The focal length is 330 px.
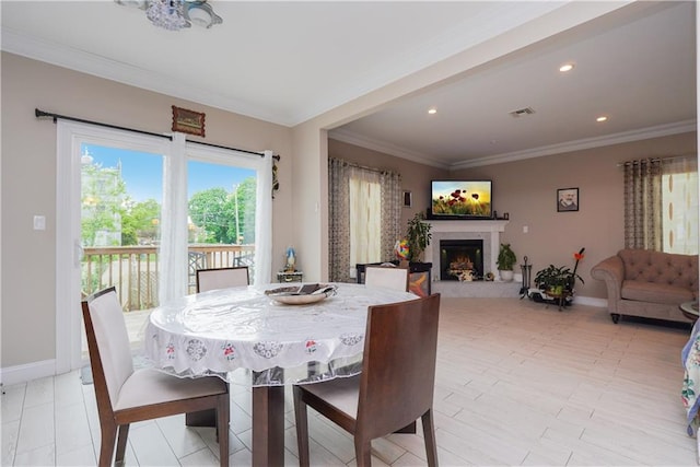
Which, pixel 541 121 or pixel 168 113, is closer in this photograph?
pixel 168 113

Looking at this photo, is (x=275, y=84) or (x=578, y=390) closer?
(x=578, y=390)

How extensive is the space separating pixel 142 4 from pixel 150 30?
383 millimetres

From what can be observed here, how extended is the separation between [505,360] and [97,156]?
13.3 ft

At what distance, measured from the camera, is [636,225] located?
15.5 feet

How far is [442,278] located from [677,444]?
4570 mm

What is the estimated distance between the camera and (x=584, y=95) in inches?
139

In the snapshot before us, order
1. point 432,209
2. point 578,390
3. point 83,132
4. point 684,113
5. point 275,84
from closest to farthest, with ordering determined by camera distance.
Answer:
point 578,390 < point 83,132 < point 275,84 < point 684,113 < point 432,209

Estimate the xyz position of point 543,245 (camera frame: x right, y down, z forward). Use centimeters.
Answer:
(336, 21, 571)

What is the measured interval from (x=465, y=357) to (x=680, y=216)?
13.0 ft

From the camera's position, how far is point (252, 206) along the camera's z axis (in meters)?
3.94

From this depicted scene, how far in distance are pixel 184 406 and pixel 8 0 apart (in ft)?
9.29

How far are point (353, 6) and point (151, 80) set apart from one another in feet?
6.94

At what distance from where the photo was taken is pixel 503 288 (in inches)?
228

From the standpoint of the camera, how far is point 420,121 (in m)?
4.39

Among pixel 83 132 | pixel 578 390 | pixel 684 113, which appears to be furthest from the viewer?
pixel 684 113

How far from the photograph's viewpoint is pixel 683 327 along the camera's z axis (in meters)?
3.84

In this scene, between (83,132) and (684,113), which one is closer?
(83,132)

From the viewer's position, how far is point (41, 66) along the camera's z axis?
2633mm

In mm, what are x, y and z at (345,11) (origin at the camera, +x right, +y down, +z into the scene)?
(-34, -1521, 2250)

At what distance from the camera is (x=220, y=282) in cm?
259

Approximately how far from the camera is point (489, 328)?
153 inches

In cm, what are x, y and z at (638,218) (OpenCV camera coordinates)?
(412, -22, 470)
